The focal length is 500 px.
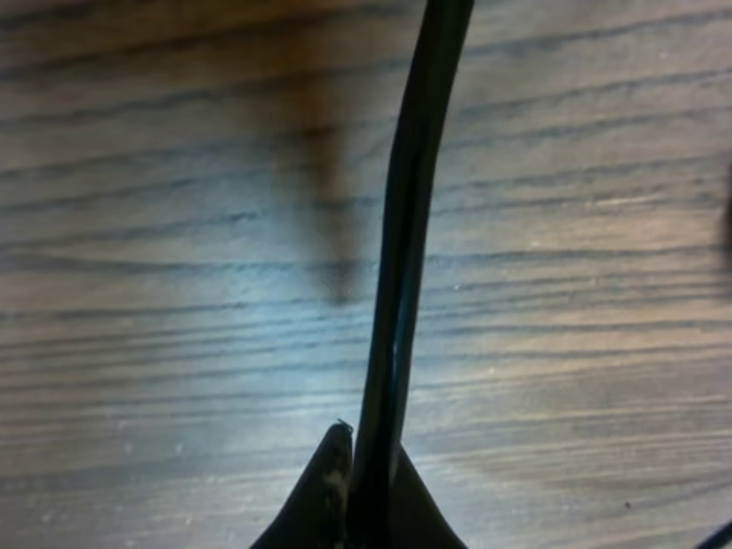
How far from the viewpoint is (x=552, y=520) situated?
185 mm

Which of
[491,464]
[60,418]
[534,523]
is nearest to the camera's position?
[60,418]

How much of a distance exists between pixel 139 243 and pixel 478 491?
134 millimetres

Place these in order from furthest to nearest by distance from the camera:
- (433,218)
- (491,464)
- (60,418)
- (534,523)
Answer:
(534,523) → (491,464) → (60,418) → (433,218)

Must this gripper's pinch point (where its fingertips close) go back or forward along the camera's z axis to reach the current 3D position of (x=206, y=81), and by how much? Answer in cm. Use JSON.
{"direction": "back", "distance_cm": 2.1}

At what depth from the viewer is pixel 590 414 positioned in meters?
0.141

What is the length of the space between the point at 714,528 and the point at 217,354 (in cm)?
22.2

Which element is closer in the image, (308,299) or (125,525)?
(308,299)

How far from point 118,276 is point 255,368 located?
37 millimetres

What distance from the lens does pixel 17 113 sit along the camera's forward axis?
0.244 ft

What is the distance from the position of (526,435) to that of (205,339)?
0.096 metres

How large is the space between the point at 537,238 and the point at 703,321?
0.183 feet

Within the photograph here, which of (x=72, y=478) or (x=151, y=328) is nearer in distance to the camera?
(x=151, y=328)

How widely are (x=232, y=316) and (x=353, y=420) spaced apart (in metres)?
0.047

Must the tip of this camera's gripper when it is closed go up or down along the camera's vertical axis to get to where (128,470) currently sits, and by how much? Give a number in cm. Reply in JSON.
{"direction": "down", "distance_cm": 2.1}

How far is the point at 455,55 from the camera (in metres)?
0.074

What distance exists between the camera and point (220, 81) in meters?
0.074

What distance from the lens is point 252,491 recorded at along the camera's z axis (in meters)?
0.151

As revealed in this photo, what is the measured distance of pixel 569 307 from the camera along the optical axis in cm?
11.3

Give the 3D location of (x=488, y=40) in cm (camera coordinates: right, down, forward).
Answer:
(1.8, -3.5, 7.4)

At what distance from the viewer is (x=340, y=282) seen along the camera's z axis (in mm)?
102

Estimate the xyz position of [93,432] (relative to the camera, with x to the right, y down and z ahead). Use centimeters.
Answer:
(-6.9, 4.0, 12.6)

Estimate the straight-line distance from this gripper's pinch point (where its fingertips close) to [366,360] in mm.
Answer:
26

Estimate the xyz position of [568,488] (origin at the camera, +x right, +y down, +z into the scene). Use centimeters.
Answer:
(7.0, 7.4, 17.0)

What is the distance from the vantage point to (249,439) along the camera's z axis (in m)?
0.134

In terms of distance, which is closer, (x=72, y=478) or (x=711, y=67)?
(x=711, y=67)

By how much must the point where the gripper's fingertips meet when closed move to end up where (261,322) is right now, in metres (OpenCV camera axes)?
(-0.022, -0.024, 0.011)
